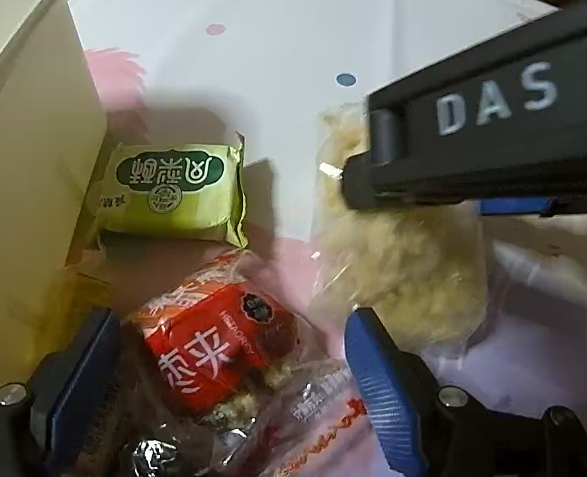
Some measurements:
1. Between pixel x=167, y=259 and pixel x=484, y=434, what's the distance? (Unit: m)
0.127
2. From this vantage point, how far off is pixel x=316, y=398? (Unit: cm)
11.3
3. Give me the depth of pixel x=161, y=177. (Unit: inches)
6.0
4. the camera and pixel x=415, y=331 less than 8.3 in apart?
yes
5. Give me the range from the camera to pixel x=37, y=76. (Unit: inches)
4.3
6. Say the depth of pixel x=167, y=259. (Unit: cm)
15.4
